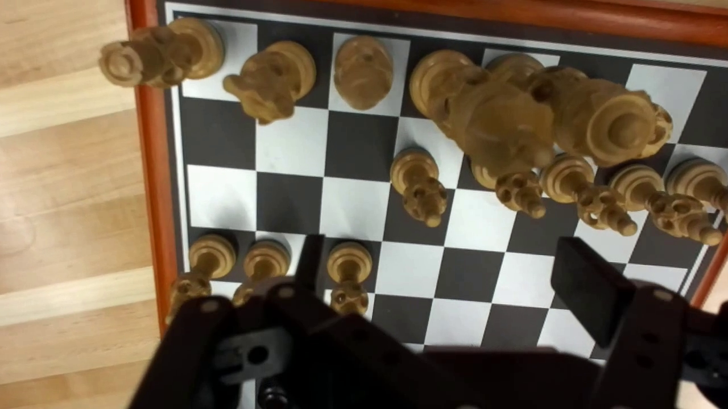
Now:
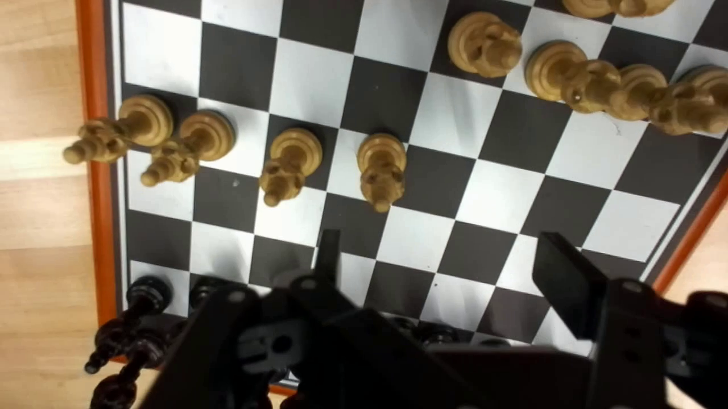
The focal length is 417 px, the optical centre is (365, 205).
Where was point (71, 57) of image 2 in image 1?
[137, 204]
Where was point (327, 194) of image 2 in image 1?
[375, 295]
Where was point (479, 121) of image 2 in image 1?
[504, 222]
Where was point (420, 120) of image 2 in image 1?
[452, 227]
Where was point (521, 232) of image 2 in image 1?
[550, 306]
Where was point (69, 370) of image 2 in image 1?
out of view
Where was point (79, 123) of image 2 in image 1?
[147, 257]
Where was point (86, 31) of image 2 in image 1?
[153, 186]
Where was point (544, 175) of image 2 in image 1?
hidden
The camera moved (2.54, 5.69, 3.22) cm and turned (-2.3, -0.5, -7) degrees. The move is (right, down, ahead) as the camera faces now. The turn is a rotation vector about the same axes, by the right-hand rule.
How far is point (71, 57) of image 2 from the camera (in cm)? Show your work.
Match in image 1: (137, 204)
Lens distortion: small
Corrected for the turn = (137, 204) rotated by (2.3, 0.5, 7) degrees = (144, 160)
Disparity in y = 160 - 57 = 103 px
Pixels from centre = 160 - 205 = -45 px
Depth = (focal length * move down - pixels from centre * move ahead) / disparity = (417 * 5.69 - (-45) * 3.22) / 103 = (2372.73 - (-144.9)) / 103 = 2517.63 / 103 = 24.4 cm
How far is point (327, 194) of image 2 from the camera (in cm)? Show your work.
Match in image 1: (375, 295)
Lens distortion: small
Corrected for the turn = (375, 295) rotated by (2.3, 0.5, 7) degrees = (369, 278)
Disparity in y = 278 - 194 = 84 px
Pixels from centre = 278 - 205 = 73 px
Depth = (focal length * move down - pixels from centre * move ahead) / disparity = (417 * 5.69 - 73 * 3.22) / 84 = (2372.73 - 235.06) / 84 = 2137.67 / 84 = 25.4 cm
